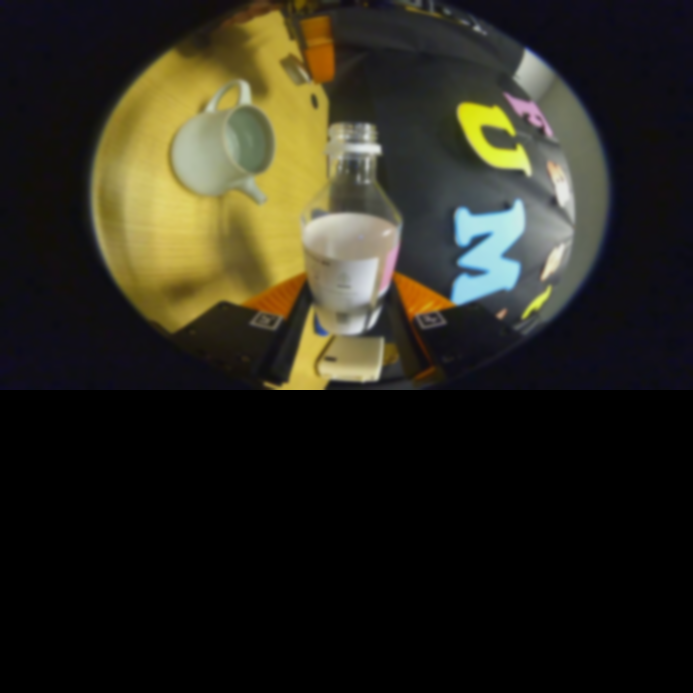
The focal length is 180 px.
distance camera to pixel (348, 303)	8.2 centimetres
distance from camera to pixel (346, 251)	7.3 centimetres
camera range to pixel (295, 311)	7.5 centimetres
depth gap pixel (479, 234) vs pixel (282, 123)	5.0 centimetres
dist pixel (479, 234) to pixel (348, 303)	42.9 centimetres
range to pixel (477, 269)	32.4 centimetres
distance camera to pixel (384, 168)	42.2 centimetres
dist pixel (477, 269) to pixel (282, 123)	61.3 centimetres
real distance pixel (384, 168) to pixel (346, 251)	37.9 centimetres
